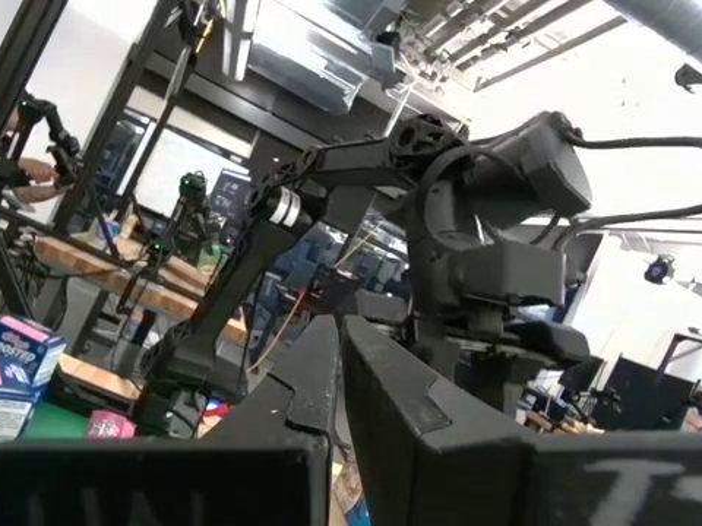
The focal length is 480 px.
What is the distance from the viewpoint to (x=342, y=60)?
3985mm

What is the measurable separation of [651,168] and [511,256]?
4368mm

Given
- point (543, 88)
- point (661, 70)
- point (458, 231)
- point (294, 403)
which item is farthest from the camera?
point (543, 88)

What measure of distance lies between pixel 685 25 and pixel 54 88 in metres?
3.669

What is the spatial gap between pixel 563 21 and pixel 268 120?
248.4 centimetres

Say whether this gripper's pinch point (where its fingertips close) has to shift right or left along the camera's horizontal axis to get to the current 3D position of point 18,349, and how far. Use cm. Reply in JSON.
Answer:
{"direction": "left", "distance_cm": 36.9}

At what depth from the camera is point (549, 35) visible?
3.297 metres

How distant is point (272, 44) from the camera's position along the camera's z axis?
159.48 inches

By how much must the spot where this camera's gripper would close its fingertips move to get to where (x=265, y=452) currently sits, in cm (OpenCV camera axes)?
(-0.5, -0.4, -7.5)

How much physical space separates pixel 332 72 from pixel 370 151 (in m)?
4.002

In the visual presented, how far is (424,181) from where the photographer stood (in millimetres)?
357

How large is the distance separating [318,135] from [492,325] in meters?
4.464

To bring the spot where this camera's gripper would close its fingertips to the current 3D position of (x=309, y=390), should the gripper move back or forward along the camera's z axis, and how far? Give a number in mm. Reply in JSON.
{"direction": "back", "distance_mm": 40}

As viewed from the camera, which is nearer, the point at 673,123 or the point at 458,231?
the point at 458,231

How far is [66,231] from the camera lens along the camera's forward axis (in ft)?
5.918

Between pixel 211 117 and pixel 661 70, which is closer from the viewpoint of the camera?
pixel 661 70

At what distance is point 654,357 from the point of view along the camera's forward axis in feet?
14.358

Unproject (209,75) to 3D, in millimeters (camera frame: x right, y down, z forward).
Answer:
(-1296, -1724, 4237)

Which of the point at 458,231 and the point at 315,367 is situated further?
the point at 458,231

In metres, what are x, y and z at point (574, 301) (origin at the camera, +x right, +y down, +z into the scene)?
(2.230, 0.390, 5.046)

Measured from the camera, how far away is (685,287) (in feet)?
14.665

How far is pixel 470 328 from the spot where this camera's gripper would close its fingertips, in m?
0.226

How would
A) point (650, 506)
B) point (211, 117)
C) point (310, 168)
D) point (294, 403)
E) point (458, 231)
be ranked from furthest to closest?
point (211, 117), point (310, 168), point (458, 231), point (294, 403), point (650, 506)

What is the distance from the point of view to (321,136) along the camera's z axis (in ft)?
15.050

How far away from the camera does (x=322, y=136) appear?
180.77 inches

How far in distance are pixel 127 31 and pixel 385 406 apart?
4031mm

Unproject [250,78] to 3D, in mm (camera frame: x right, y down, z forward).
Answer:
(-942, -1732, 4369)
